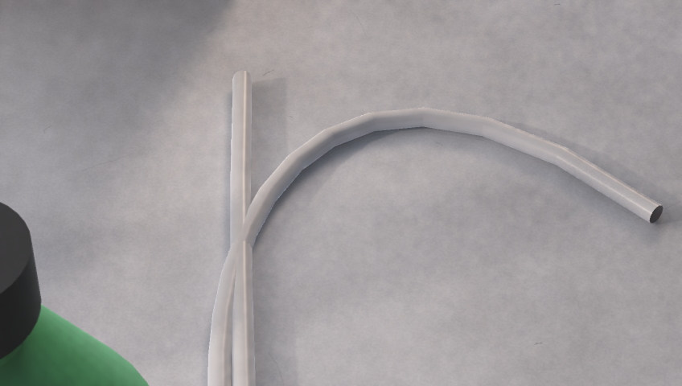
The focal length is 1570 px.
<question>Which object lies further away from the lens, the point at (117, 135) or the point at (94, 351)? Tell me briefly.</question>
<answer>My answer is the point at (117, 135).</answer>
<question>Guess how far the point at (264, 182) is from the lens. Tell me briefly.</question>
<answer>50.4 cm, roughly.</answer>
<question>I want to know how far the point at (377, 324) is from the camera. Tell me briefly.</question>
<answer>46.2 cm.</answer>
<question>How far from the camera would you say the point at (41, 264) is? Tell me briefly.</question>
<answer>Its depth is about 48.2 cm.</answer>
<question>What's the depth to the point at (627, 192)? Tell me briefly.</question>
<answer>Roughly 49.9 cm from the viewpoint.</answer>
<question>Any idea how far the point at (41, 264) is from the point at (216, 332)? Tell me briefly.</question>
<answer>Approximately 6.7 cm.</answer>
